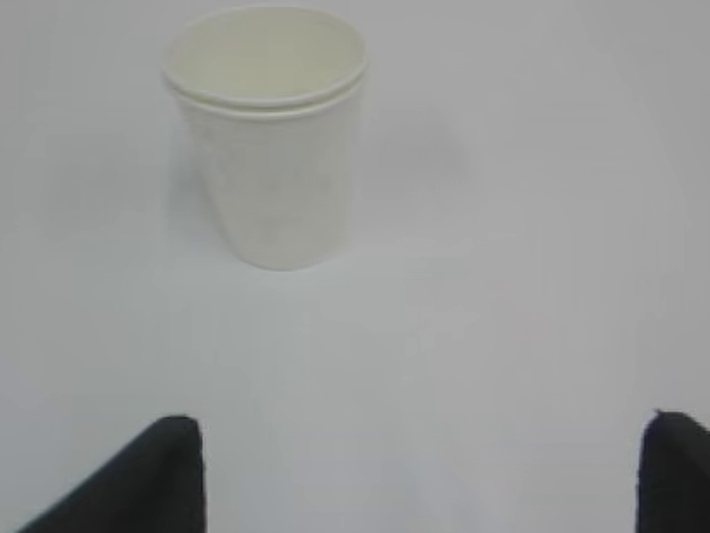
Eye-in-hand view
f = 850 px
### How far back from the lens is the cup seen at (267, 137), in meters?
About 0.298 meters.

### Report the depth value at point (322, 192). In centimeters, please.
Approximately 32.5 centimeters.

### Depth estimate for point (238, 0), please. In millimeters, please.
Its depth is about 513 millimeters.

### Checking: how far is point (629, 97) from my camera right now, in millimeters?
Somewhere near 428 millimeters.

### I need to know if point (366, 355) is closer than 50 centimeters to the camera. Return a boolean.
True

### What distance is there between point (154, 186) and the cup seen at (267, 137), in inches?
approx 4.4 inches

